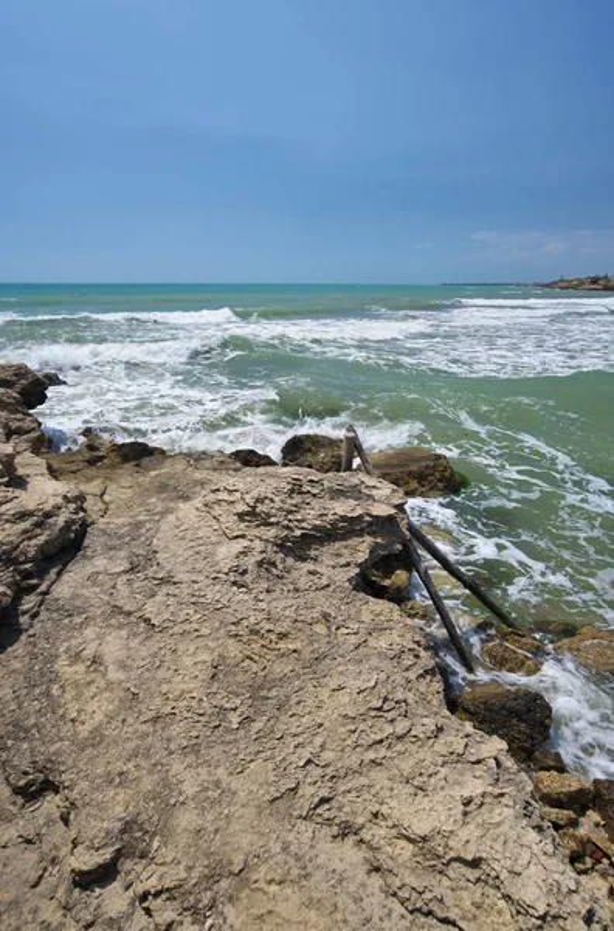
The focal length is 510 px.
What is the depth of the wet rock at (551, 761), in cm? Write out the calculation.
Opposite edges: (530, 762), (566, 765)
True size ≈ 27.7 cm
Size in the image = √((566 − 530)² + (765 − 762)²) = 36 px
Depth = focal length × true size / size in the image = 510 × 27.7 / 36 = 392.4 cm
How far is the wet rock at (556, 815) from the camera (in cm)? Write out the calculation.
Opposite edges: (541, 811), (578, 819)
True size ≈ 26.2 cm
Size in the image = √((578 − 541)² + (819 − 811)²) = 38 px
Depth = focal length × true size / size in the image = 510 × 26.2 / 38 = 351.6 cm
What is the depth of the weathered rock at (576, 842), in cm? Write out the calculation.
Opposite edges: (564, 827), (577, 860)
True size ≈ 22.9 cm
Size in the image = √((577 − 564)² + (860 − 827)²) = 35 px
Depth = focal length × true size / size in the image = 510 × 22.9 / 35 = 333.7 cm
